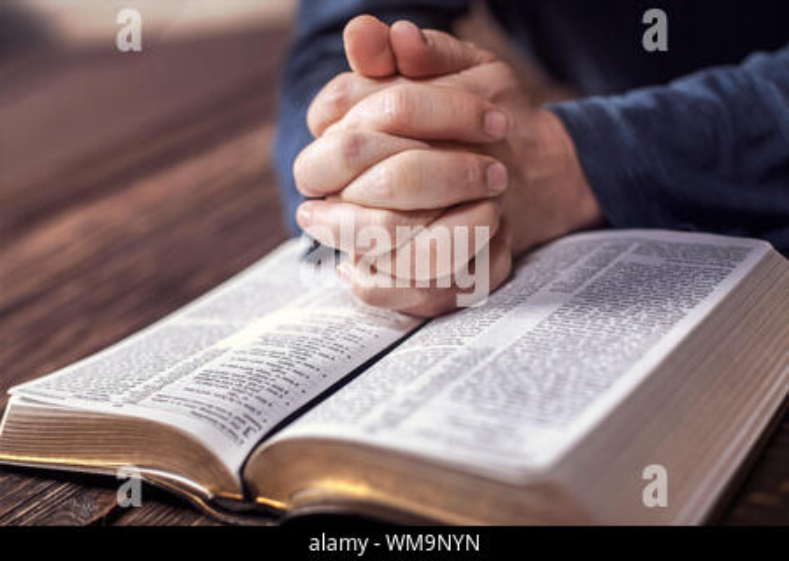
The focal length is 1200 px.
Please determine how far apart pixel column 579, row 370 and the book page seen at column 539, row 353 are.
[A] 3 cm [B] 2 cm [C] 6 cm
B
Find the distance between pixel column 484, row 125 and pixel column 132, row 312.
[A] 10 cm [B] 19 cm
B
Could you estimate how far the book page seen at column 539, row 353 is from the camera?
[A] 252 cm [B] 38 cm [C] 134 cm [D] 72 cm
B
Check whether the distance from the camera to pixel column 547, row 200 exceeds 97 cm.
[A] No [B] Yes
A
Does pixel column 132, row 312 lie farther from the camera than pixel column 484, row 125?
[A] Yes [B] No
A
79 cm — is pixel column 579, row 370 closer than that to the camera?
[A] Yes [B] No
A
